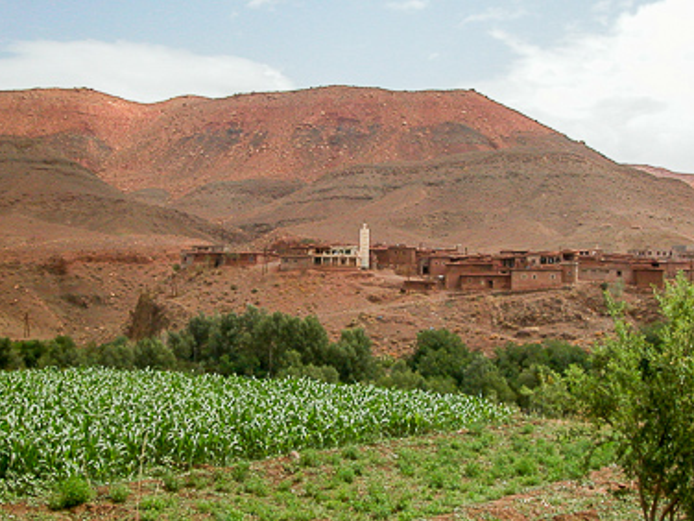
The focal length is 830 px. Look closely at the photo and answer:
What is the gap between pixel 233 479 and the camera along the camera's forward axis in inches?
580

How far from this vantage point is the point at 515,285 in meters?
47.9

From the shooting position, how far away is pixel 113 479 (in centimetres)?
1430

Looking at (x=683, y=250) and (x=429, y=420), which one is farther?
(x=683, y=250)

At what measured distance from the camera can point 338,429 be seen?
19.3 m

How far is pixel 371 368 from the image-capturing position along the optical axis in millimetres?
34614

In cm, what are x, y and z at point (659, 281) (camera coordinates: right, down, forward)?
(1687, 115, 4546)

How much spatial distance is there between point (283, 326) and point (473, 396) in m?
9.61

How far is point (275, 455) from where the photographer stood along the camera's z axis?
17.5m

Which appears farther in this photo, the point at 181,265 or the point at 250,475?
the point at 181,265

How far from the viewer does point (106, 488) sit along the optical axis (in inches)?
539

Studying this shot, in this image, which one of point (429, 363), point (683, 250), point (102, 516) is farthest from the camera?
point (683, 250)

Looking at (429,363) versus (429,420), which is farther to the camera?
(429,363)

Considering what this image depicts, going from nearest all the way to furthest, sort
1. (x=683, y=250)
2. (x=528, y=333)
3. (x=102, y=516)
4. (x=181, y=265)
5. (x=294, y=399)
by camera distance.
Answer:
(x=102, y=516) < (x=294, y=399) < (x=528, y=333) < (x=181, y=265) < (x=683, y=250)

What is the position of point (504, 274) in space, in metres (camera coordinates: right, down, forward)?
(9.18, 0.81, 48.80)

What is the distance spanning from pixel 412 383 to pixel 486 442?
41.1 ft

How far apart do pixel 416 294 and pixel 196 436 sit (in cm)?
3377

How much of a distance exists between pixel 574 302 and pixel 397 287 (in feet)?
35.1

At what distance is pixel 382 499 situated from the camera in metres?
13.1

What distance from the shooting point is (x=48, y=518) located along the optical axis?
11.7 meters

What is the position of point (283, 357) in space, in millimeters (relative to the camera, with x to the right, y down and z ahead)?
(-2671, 4049, 34702)

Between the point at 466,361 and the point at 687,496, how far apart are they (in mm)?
27249

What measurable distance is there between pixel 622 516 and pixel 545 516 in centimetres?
109
